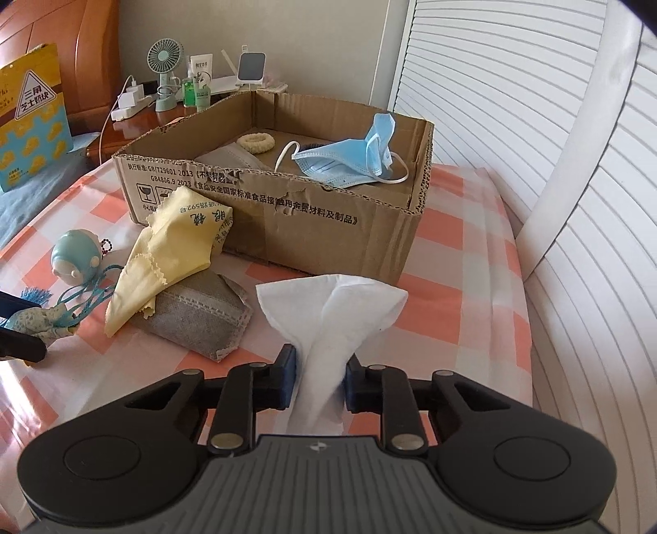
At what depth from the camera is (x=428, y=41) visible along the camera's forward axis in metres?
0.56

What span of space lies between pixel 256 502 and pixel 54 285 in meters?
0.29

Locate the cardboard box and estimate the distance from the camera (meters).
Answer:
[312,222], 0.194 meters

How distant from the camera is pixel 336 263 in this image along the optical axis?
0.21m

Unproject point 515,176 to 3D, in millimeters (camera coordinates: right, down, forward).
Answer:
(287, -154, 360)

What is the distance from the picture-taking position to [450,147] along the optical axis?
0.55m

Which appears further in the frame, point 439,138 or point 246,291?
point 439,138

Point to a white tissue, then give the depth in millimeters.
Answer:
(329,325), 132 millimeters

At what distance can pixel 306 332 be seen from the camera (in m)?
0.13

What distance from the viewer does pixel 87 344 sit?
0.17 m

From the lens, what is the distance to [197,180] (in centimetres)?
19.8

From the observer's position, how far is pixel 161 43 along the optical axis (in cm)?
54.3

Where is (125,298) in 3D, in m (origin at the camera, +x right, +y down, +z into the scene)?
(-0.134, 0.011, 0.183)

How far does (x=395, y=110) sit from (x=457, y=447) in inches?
39.09

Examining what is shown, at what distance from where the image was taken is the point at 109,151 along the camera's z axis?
1.759ft

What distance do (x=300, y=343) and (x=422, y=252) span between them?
0.18 m

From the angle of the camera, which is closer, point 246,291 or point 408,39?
point 246,291

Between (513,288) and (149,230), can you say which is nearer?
(149,230)

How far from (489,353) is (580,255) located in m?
0.16
